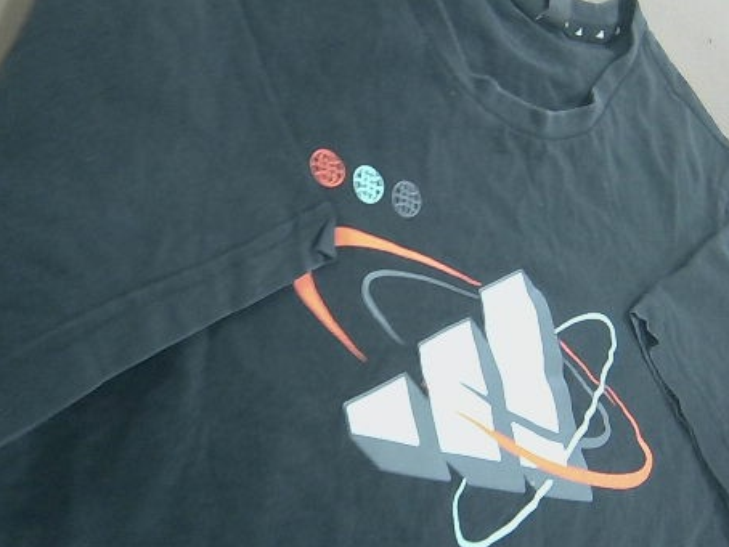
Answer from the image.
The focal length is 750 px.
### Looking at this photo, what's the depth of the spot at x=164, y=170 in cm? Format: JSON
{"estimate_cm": 27.7}

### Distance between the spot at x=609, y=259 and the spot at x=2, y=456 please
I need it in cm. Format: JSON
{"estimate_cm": 34.6}

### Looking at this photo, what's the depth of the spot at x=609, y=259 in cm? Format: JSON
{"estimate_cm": 44.9}

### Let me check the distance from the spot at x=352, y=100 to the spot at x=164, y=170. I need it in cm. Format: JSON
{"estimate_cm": 10.8}

